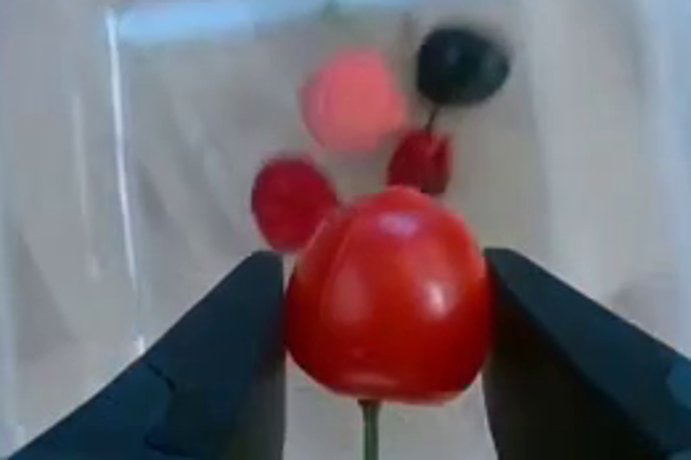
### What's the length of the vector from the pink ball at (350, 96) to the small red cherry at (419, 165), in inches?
1.0 inches

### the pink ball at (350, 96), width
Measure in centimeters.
2.7 centimeters

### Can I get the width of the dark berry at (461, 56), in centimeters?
2.5 centimeters

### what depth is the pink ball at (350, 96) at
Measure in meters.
0.229 meters

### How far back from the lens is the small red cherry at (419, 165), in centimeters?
22.9 centimeters

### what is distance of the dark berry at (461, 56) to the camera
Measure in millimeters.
227 millimeters

